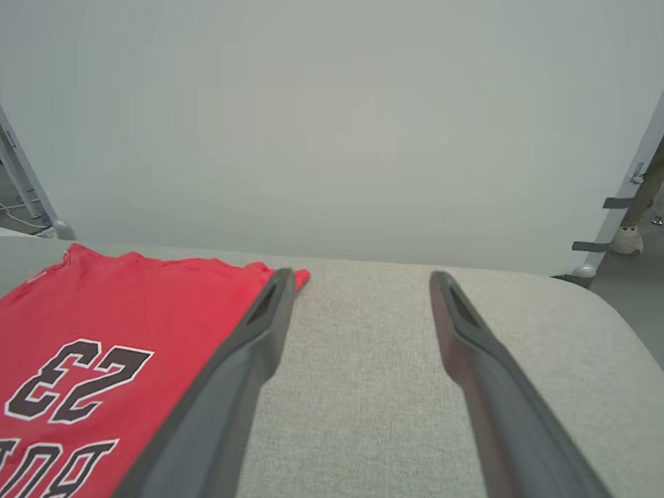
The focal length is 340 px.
**what is distance of the point at x=425, y=70 to the camera
Use mm. Answer in JSON.**
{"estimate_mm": 505}

**Where along the depth axis is the point at x=362, y=425, counting from the camera? Use mm. Answer in JSON.**
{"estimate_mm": 267}

**What's the 3D distance the point at x=649, y=229 to the point at x=362, y=425? Use mm. Answer in JSON.**
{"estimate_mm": 1629}

